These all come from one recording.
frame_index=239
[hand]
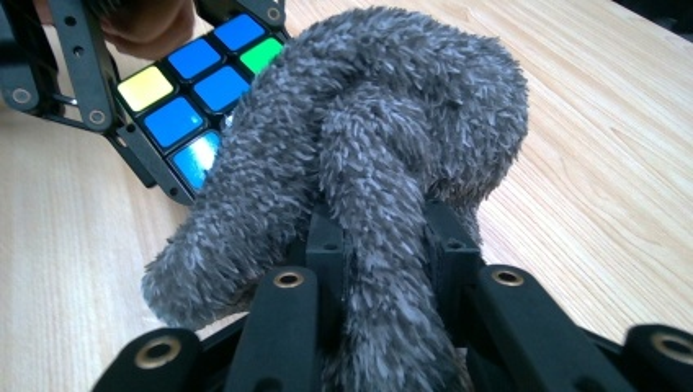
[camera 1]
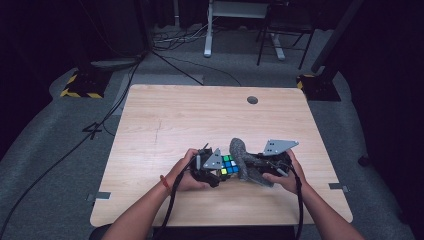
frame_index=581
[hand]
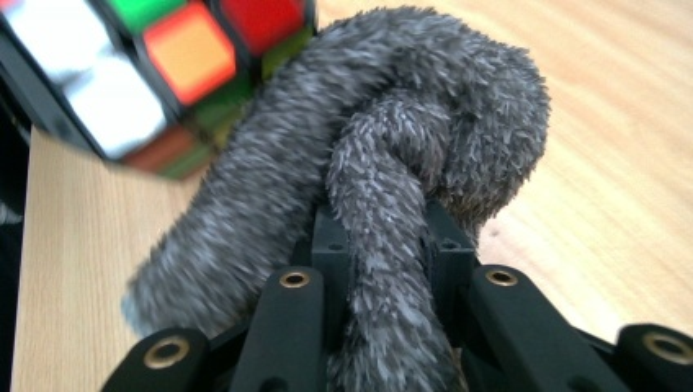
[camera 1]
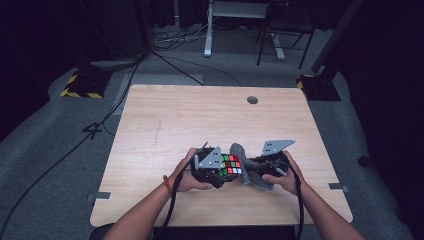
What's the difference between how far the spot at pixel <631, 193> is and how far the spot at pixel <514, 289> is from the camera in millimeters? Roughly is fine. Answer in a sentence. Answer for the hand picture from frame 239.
My estimate is 172mm.
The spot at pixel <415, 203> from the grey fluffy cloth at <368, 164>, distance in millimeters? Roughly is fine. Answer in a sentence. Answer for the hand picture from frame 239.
I'd say 14mm.
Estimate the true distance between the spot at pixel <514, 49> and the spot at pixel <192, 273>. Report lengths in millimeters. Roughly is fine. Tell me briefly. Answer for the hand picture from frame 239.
Close to 349mm.
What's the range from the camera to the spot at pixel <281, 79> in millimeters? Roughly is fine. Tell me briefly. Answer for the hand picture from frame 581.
Estimated at 93mm.
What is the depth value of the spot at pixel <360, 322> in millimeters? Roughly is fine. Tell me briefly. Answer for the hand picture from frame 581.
About 70mm from the camera.
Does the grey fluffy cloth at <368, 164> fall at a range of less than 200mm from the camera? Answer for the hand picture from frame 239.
yep
